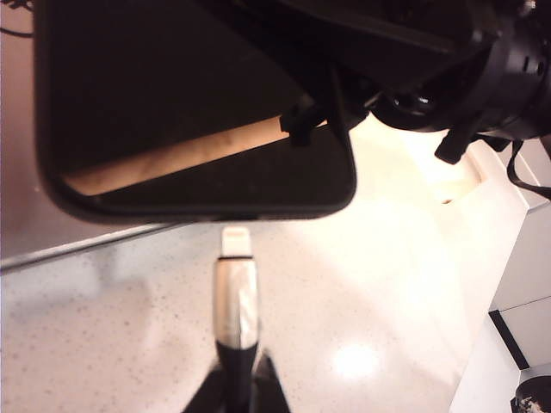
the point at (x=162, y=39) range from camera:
3.8 in
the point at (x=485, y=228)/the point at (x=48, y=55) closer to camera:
the point at (x=48, y=55)
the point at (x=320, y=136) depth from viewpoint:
4.5 in
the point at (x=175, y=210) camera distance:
3.3 in
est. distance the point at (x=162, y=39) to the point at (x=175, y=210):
1.8 in
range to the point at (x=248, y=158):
3.9 in
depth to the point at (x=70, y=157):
3.0 in
